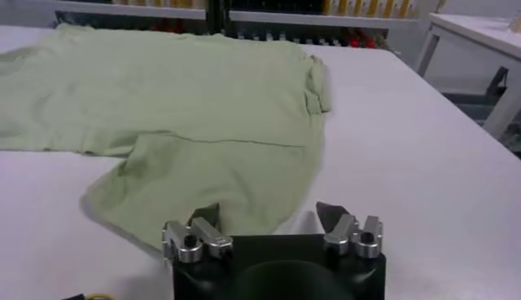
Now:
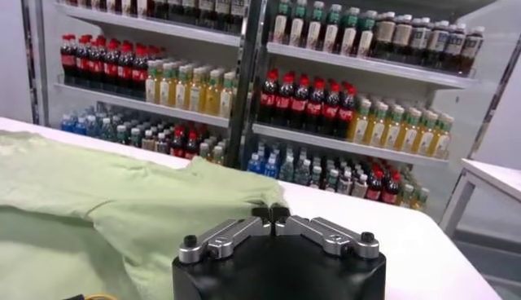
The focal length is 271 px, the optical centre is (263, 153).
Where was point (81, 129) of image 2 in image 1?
hidden
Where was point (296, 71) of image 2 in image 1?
out of view
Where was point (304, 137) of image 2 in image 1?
[280, 17]
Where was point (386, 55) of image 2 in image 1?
out of view
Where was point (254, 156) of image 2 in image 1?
hidden
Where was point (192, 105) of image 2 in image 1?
[164, 1]
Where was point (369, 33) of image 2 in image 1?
out of view
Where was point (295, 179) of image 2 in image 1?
hidden
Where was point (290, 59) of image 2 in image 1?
out of view
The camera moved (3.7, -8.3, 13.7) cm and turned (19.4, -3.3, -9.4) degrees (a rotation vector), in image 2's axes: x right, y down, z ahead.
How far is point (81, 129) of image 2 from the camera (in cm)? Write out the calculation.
Match in image 1: hidden, so can't triangulate
Depth ~ 134.3 cm
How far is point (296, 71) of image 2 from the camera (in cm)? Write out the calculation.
Match in image 1: out of view, so can't triangulate
Depth ~ 144.7 cm
